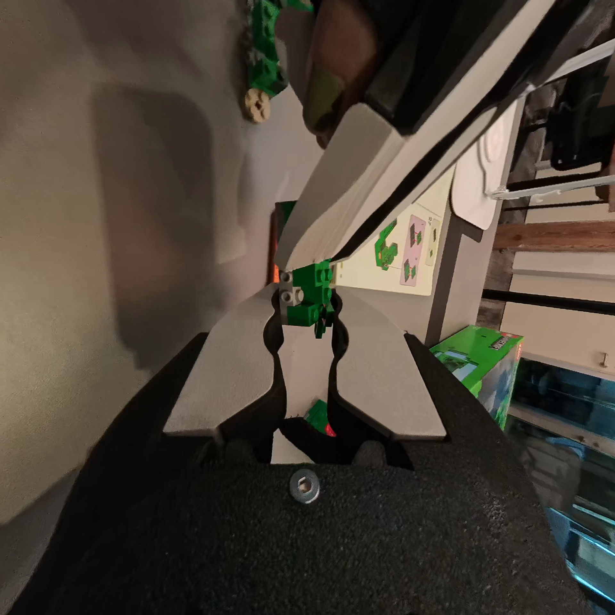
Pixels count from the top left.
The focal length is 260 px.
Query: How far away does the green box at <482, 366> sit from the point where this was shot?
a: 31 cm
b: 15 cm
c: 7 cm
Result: a
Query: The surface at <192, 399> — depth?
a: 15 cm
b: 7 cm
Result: b
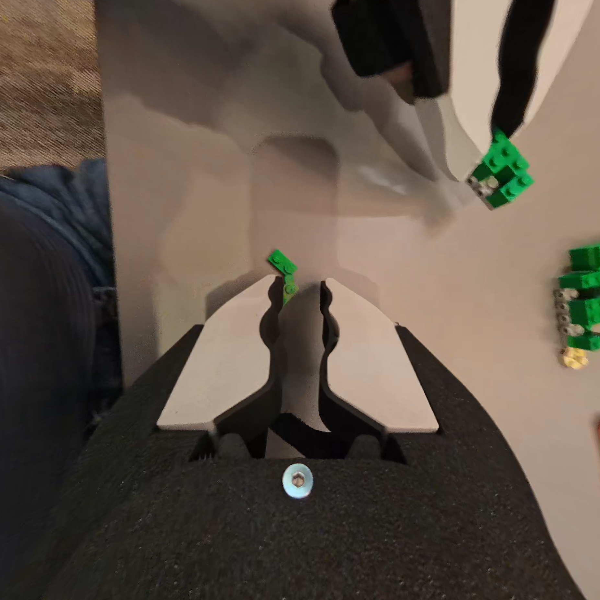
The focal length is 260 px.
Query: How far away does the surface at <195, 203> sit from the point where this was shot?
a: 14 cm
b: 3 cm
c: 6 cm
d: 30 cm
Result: a
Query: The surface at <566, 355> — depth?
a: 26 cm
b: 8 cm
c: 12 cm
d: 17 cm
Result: d
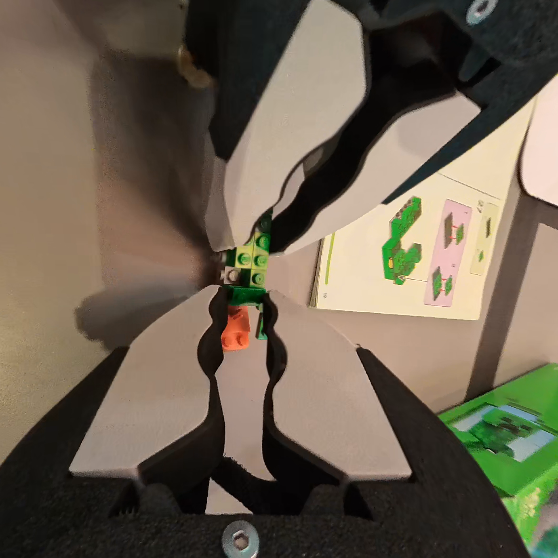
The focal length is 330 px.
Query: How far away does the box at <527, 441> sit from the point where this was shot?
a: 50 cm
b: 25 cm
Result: b
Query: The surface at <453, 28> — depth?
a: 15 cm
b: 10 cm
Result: b
